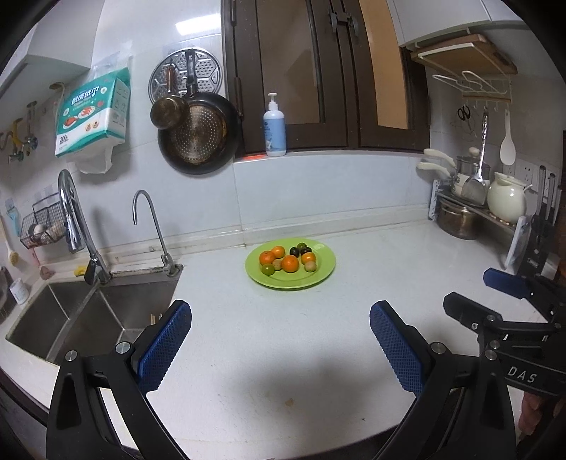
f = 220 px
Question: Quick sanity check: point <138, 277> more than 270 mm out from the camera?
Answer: yes

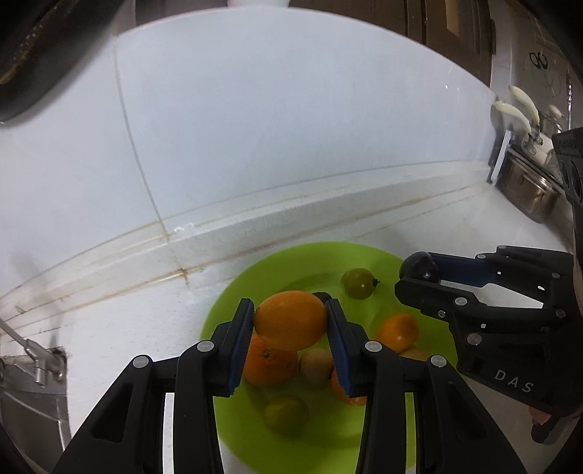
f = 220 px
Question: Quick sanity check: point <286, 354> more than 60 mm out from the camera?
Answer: yes

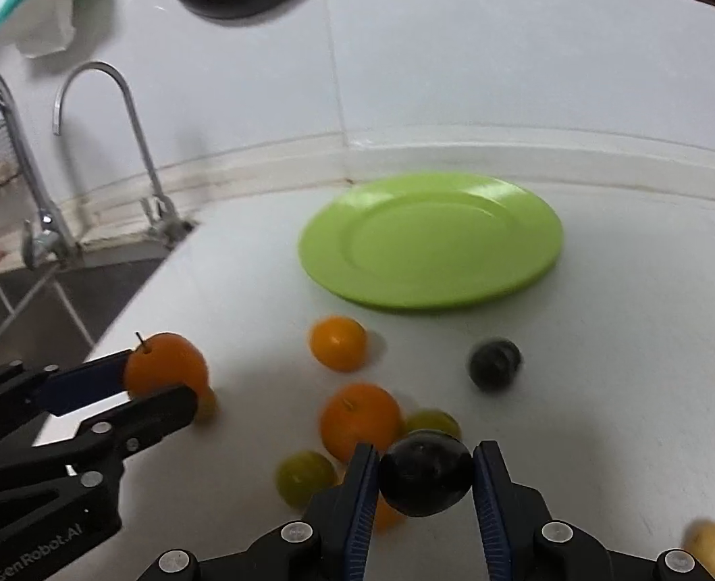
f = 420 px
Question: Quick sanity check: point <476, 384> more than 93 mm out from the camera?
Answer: yes

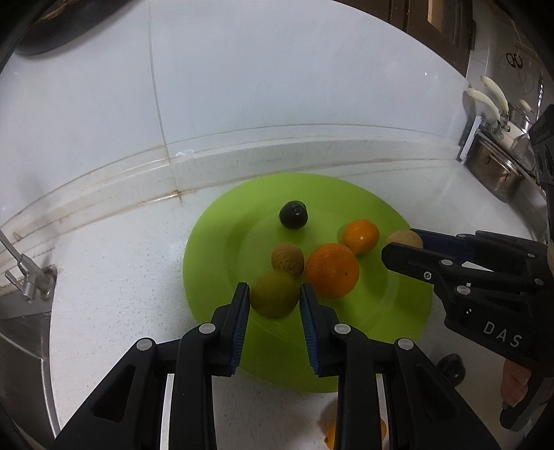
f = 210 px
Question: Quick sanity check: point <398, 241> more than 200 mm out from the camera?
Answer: no

